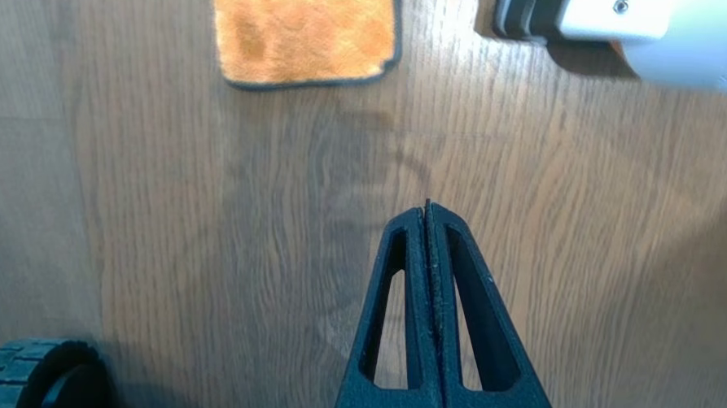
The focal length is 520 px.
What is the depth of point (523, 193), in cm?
44.1
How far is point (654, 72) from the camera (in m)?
0.29
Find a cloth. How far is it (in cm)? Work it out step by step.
Location: (302, 14)
Edges: (213, 19), (398, 19)
Apparent size = 398 - 213 = 185 px
Physical size ≈ 14.1 cm
Depth = focal length * physical size / apparent size = 520 * 14.1 / 185 = 39.6 cm
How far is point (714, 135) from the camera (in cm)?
42.2
